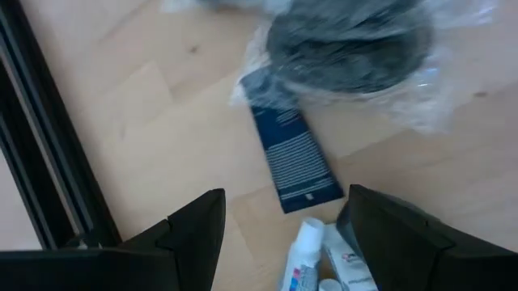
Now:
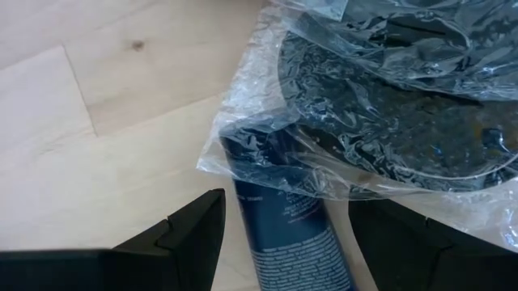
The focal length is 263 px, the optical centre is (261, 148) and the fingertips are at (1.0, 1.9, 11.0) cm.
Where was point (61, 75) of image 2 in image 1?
[154, 74]
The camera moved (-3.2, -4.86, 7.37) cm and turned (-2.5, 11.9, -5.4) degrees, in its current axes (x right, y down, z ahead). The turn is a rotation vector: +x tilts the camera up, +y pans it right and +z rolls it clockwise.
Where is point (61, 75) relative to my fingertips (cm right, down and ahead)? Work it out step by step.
Same point in image 1: (154, 74)
Lens distortion: small
Without the rotation = (154, 74) rotated by (2.5, -11.9, 5.4) degrees = (91, 38)
Disparity in y = 38 - 75 = -37 px
Pixels from centre = 38 - 148 = -110 px
Depth = (focal length * move down - pixels from centre * move ahead) / disparity = (263 * (-4.86) - (-110) * 7.37) / (-37) = (-1278.18 - (-810.7)) / (-37) = -467.48 / (-37) = 12.6 cm
Right of the camera ~ -9.7 cm
Down from the camera ~ -3.6 cm
From the fingertips = (right, down, depth) - fingertips = (-9.7, -3.6, 12.6) - (1.0, 1.9, 11.0) = (-10.7, -5.5, 1.6) cm
Would closing now pinch that exact spot? no
